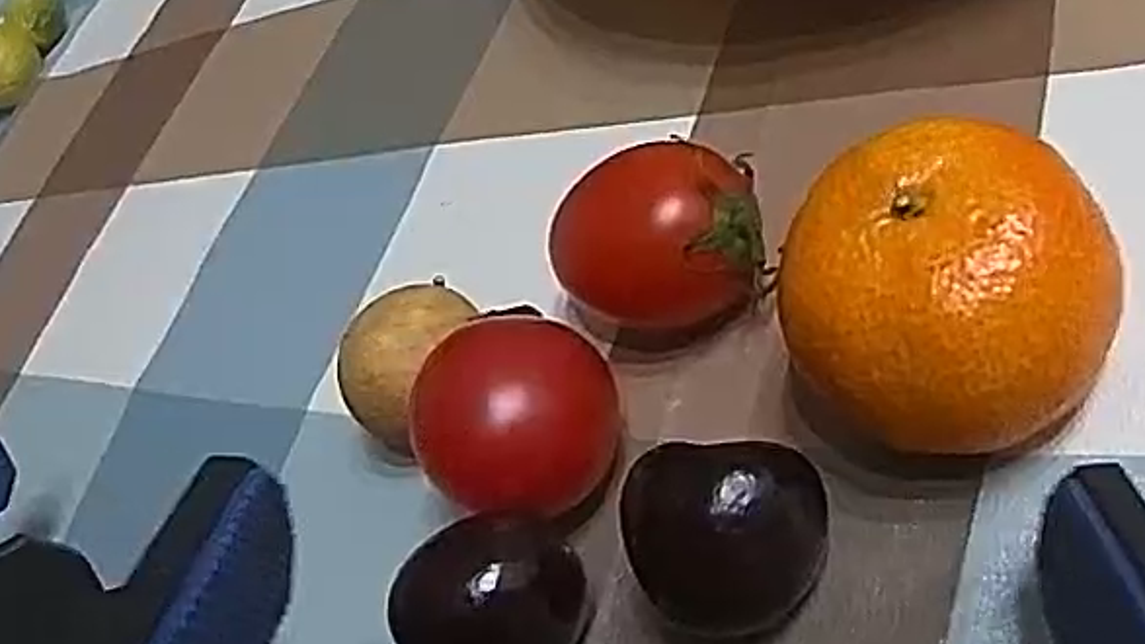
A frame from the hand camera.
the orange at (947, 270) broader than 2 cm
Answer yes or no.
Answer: yes
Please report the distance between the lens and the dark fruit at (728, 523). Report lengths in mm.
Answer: ~138 mm
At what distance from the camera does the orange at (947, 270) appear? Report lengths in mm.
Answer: ~130 mm
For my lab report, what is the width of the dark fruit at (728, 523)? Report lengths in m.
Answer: ~0.025 m
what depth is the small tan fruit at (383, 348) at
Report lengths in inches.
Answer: ~7.2 in
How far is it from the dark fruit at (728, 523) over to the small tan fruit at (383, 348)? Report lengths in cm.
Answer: ~7.0 cm
